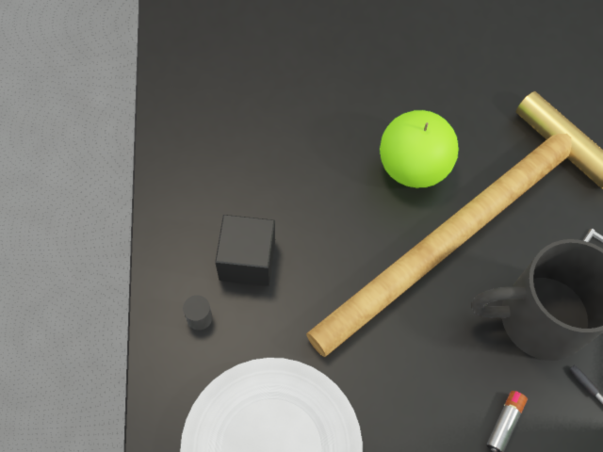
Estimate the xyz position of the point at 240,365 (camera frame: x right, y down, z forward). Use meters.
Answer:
(-0.050, 0.114, 0.604)

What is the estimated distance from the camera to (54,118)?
5.092ft

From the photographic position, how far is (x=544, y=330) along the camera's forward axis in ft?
1.90

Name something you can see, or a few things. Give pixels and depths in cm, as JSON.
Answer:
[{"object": "hammer", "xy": [466, 220], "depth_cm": 65.4}, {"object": "plug", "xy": [586, 382], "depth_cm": 61.3}]

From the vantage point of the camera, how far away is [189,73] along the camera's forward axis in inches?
29.34

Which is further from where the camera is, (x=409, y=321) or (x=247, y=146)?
(x=247, y=146)

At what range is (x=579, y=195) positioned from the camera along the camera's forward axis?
0.70 metres

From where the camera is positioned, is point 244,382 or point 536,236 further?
point 536,236

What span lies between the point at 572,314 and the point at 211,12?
468 mm

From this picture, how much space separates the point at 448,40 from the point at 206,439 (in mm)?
468

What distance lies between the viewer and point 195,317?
0.61 meters

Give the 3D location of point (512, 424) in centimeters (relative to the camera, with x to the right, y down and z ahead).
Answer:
(16.8, 15.9, 59.1)

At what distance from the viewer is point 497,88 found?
74.6 cm

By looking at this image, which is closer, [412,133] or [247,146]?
[412,133]

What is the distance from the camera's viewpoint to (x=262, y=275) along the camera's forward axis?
627 millimetres

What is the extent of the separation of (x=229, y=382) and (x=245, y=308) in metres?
0.07

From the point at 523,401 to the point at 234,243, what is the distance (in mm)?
269

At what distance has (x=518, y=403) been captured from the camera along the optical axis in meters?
0.60
